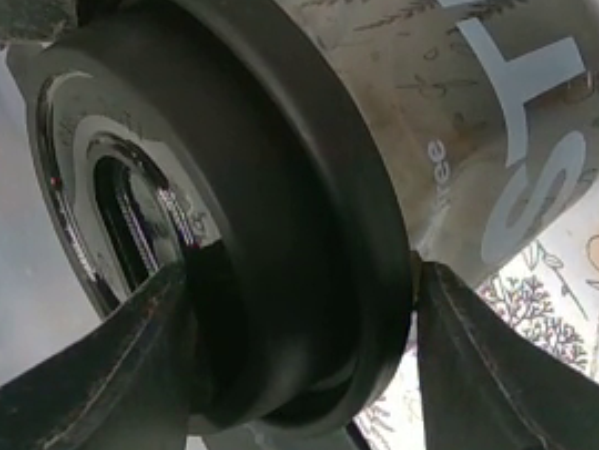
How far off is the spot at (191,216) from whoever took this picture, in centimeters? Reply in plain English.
From the viewpoint of this photo, the spot at (191,216) is 12.6 centimeters away.
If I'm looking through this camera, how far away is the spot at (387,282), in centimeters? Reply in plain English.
In this image, the depth of the spot at (387,282) is roughly 12.2 centimeters.
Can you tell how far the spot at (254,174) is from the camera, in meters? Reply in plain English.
The distance between the lens and the spot at (254,174) is 0.119 meters.
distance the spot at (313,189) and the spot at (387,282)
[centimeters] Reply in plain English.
The distance separating the spot at (313,189) and the spot at (387,282) is roughly 1.6 centimeters.
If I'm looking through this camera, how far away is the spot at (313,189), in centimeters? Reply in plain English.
The spot at (313,189) has a depth from the camera of 12.1 centimeters.
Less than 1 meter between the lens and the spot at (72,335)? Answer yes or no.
yes
